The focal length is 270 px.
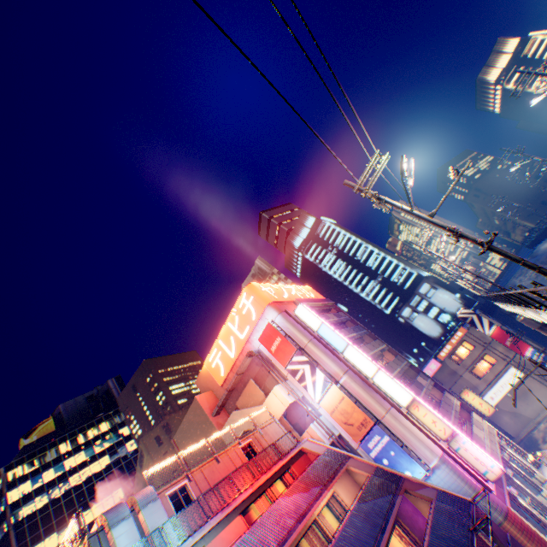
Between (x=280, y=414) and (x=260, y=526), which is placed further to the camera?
(x=280, y=414)

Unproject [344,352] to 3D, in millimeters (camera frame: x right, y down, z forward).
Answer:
(7037, 7891, 27297)

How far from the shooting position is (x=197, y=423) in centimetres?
3291

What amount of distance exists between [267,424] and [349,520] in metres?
9.90

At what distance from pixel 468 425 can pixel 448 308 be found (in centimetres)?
4090

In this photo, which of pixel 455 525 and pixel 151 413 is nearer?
pixel 455 525

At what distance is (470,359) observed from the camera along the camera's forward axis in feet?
132

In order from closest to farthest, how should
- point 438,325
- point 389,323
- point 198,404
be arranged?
1. point 198,404
2. point 438,325
3. point 389,323

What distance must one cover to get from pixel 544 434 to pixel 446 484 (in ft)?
71.7

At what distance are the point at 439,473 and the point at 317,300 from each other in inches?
884

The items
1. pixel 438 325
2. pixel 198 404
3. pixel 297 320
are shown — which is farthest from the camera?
pixel 438 325

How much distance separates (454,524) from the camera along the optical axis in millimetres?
14797

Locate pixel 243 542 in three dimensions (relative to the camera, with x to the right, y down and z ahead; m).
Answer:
(-1.49, 13.18, 13.41)

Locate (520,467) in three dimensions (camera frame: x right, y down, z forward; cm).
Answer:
(2431, 1909, 2697)

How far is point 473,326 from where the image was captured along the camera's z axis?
40.7 metres

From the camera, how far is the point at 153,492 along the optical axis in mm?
14781

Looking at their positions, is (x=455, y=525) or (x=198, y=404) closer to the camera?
(x=455, y=525)

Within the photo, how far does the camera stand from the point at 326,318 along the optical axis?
35219 mm

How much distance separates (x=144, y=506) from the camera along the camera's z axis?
552 inches

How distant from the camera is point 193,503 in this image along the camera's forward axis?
15695mm

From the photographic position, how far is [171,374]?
61531 millimetres

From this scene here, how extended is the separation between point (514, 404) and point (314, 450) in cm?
1361

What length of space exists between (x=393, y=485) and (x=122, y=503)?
16.0 meters
